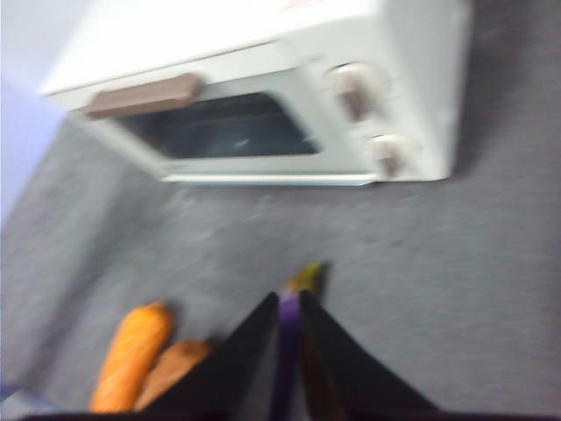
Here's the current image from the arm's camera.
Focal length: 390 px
How long is a straight line from the fingertips to the eggplant @ (304, 279), in millimetres? Roughly is fine. Number only.
252
